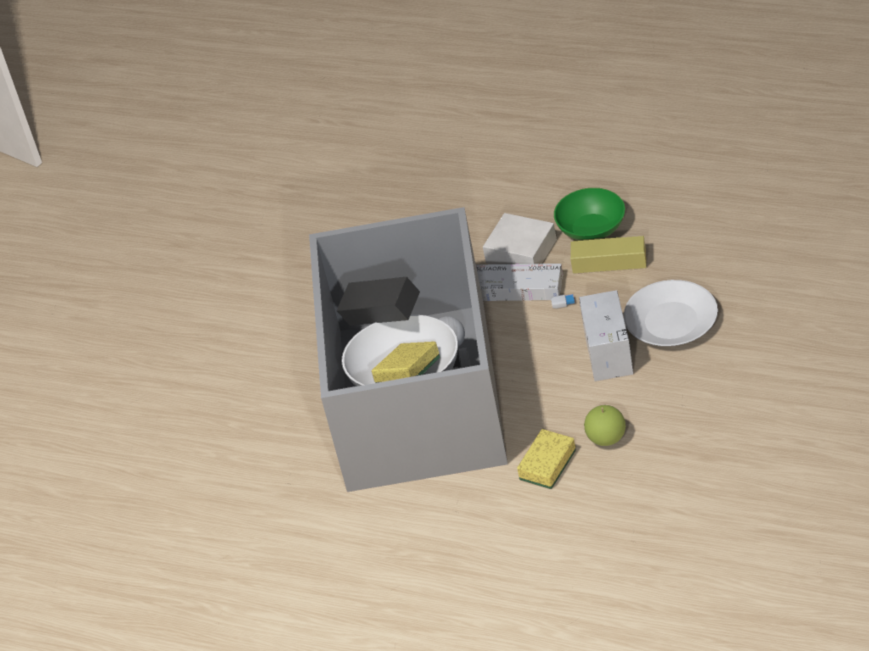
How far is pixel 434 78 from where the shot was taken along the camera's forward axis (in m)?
4.389

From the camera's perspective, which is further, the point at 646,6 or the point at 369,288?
the point at 646,6

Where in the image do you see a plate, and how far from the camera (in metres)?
[670,313], 3.834 metres

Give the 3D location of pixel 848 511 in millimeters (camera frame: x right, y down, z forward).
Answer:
(626, 282, 3479)

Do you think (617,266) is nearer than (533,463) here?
No

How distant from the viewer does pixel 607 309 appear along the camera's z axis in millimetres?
3751

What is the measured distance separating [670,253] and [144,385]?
0.927 metres

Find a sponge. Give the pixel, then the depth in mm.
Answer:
[406, 361], 3620 mm

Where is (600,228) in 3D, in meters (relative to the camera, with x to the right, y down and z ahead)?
(0.289, -0.169, 4.010)

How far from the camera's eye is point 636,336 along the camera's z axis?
12.410 feet

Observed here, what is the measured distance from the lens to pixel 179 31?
182.12 inches

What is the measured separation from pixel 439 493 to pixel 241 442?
0.364 m

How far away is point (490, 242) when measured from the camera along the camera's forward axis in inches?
156.39

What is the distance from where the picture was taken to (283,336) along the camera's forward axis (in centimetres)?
394.5

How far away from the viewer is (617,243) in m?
3.926

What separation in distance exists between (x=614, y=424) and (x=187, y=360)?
0.786m

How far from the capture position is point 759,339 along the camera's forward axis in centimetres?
376.5

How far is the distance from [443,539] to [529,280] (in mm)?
553

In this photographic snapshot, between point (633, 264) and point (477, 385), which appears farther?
point (633, 264)
